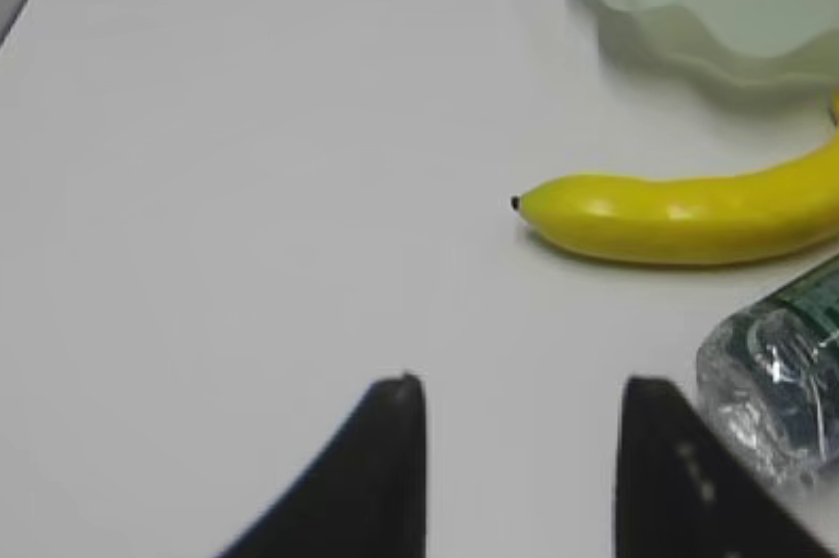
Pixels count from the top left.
How far do the arm's fingertips sit from the bottle seen at (810, 369) in cm?
26.3 centimeters
